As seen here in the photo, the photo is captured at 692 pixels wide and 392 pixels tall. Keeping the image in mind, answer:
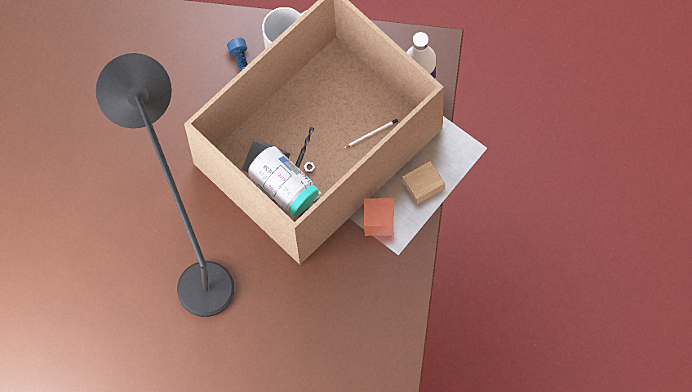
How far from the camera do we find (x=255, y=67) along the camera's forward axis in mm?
4836

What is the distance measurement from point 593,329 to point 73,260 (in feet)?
4.176

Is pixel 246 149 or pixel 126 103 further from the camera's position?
pixel 246 149

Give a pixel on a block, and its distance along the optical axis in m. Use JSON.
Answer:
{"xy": [423, 182], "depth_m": 4.926}

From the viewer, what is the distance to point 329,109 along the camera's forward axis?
5.017 m

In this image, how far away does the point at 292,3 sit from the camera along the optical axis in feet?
19.217

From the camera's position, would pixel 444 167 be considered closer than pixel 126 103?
No

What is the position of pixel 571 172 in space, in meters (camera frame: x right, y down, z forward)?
(0.512, -0.053, 5.698)

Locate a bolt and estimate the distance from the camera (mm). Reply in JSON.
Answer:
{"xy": [238, 51], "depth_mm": 5038}

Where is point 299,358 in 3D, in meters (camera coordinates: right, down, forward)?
(-0.089, 0.314, 4.849)

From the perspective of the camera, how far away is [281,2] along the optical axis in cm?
586.0

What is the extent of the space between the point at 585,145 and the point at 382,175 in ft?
3.086

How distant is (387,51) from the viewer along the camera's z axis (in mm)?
4879

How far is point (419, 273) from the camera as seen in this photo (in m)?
4.900

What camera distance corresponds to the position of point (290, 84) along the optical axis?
5038mm

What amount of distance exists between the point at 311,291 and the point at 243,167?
280 mm

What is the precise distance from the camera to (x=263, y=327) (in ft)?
15.985

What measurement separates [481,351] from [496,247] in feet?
0.802
